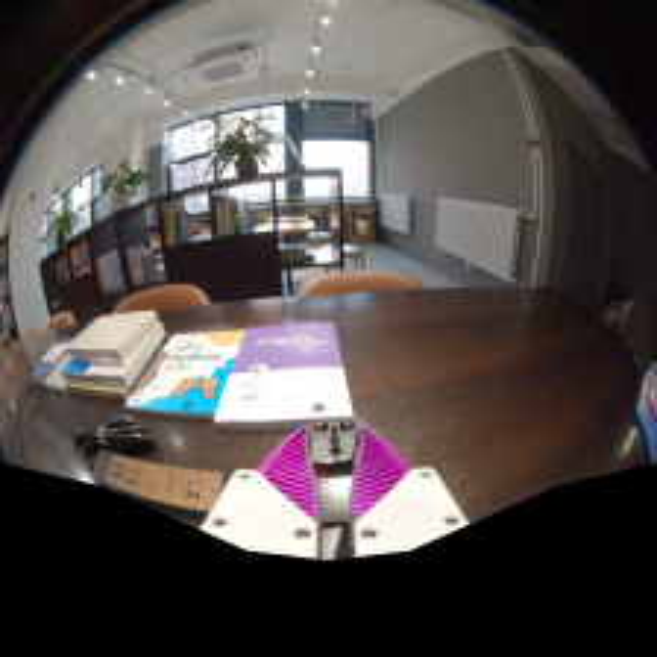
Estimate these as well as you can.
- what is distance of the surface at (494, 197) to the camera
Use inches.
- Approximately 78.6 in
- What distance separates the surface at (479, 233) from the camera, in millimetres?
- Approximately 2306 mm
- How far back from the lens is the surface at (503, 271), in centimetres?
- Approximately 205.1 cm
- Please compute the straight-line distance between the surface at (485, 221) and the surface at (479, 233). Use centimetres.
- Approximately 17.7 cm
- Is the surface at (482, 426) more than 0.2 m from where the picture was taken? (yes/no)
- Yes
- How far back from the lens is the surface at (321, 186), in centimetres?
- Approximately 525.7 cm
